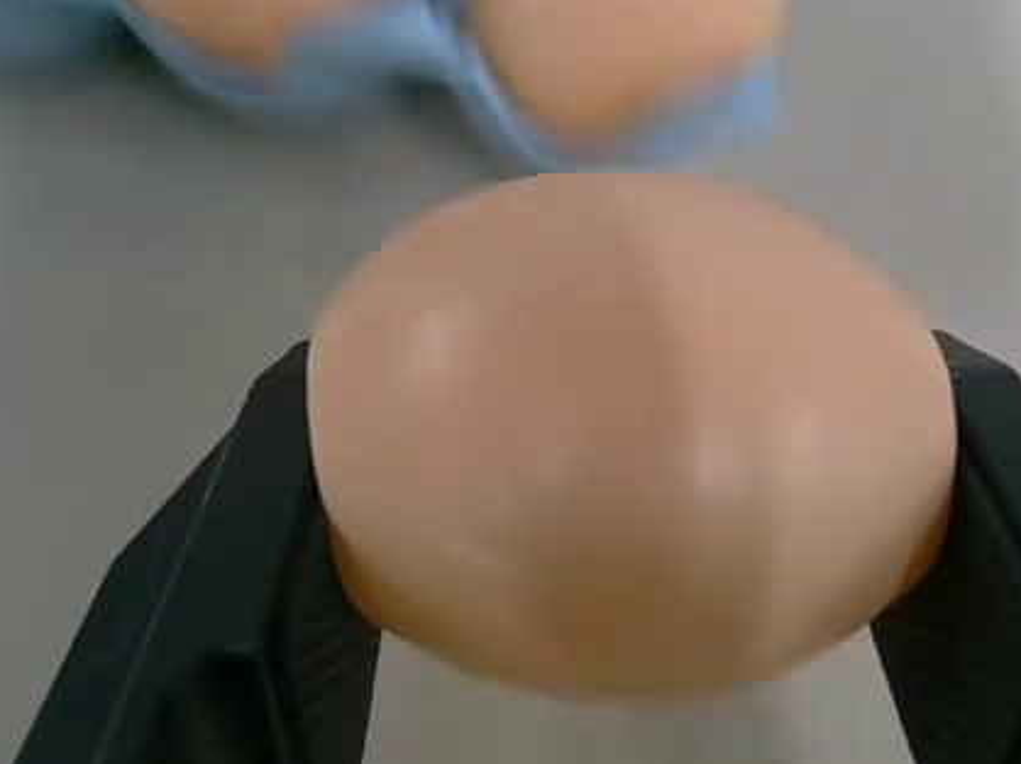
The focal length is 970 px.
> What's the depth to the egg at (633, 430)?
61 millimetres
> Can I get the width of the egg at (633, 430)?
45 millimetres
